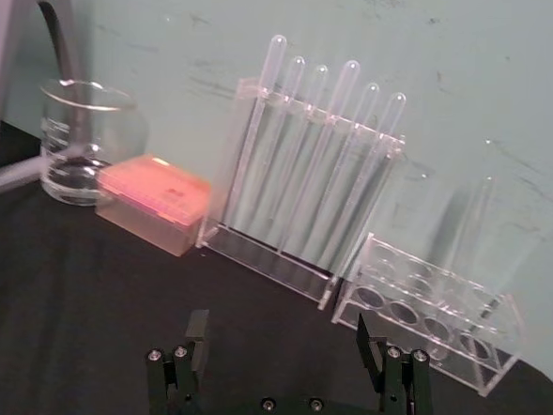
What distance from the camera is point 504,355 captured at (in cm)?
38.2

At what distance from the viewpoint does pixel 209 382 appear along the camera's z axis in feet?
0.89

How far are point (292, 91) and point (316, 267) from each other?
0.675 feet

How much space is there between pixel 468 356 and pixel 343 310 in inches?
4.97

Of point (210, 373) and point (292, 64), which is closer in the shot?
point (210, 373)

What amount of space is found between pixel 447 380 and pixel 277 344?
0.17 metres

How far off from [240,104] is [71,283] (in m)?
0.23

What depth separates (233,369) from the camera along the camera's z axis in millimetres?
288

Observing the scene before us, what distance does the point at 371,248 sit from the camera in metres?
0.40

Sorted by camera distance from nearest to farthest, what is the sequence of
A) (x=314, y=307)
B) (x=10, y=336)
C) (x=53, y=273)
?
(x=10, y=336) < (x=53, y=273) < (x=314, y=307)

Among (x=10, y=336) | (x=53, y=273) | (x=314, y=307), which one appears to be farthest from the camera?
(x=314, y=307)

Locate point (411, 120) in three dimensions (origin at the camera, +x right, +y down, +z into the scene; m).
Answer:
(0.131, -0.084, 0.360)

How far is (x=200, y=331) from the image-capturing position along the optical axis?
147mm

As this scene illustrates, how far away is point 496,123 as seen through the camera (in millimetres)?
339

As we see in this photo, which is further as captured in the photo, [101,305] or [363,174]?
[363,174]

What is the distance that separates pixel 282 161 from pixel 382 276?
6.39 inches

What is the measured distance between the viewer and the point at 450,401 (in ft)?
1.08

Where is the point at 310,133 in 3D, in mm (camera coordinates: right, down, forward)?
(36, -78, 392)

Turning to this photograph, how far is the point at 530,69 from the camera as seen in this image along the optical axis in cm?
31.6

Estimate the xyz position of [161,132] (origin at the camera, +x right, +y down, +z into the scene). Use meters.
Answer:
(-0.143, -0.092, 0.452)

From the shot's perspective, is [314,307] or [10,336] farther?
[314,307]

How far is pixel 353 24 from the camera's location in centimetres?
34.5

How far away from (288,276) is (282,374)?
12.9 centimetres
